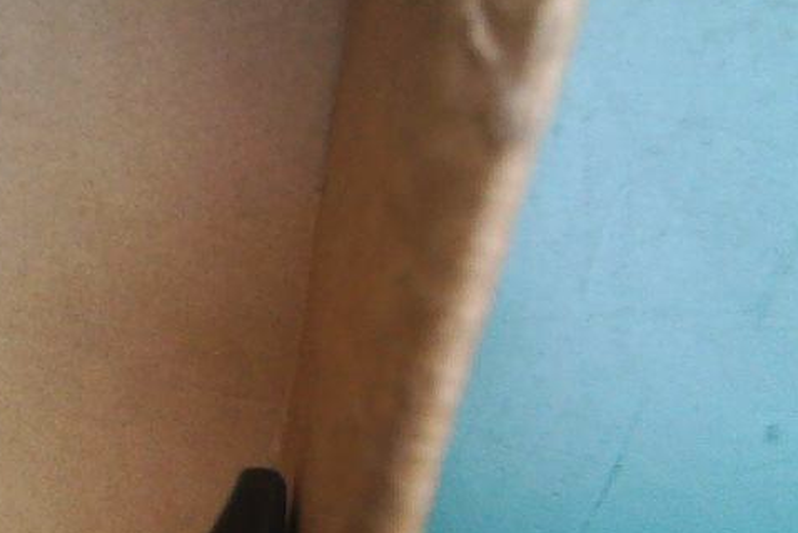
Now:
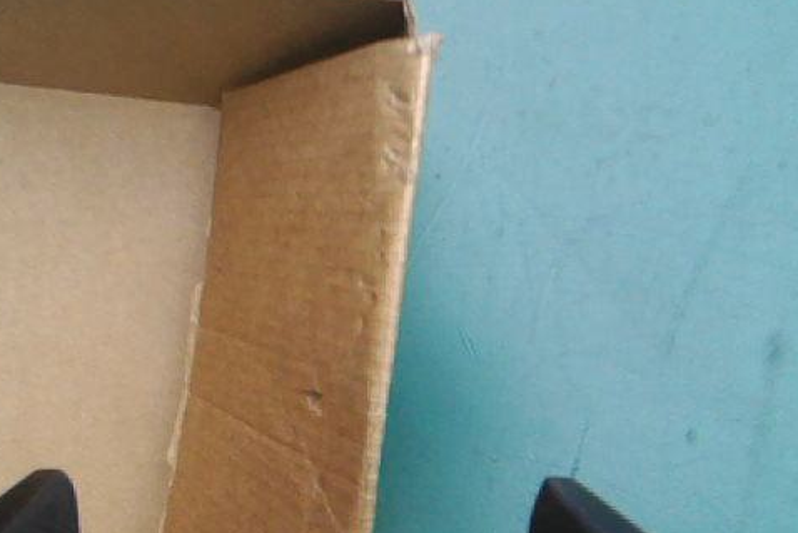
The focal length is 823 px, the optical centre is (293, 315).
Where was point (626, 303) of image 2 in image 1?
[717, 246]
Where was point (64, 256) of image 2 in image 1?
out of view
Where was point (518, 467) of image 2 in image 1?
[541, 459]
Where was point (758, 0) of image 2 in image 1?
out of view
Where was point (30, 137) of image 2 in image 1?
out of view
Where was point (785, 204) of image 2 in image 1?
out of view
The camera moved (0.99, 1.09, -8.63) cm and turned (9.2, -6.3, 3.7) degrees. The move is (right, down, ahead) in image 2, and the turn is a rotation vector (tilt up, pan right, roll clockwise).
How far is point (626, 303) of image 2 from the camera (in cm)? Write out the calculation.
In image 1: (717, 246)
Lens distortion: small
With the camera's turn undone = (717, 246) rotated by (-9.2, 6.3, -3.7) degrees = (836, 346)
Parallax in x = 836 - 626 = 210 px
Pixels from centre = 836 - 293 = 543 px
Depth = (focal length * move right - pixels from centre * move ahead) / parallax = (823 * 0.99 - 543 * (-8.63)) / 210 = (814.77 - (-4686.09)) / 210 = 5500.86 / 210 = 26.2 cm
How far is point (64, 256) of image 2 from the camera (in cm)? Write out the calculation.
In image 1: out of view, so can't triangulate
Depth ~ 28.5 cm
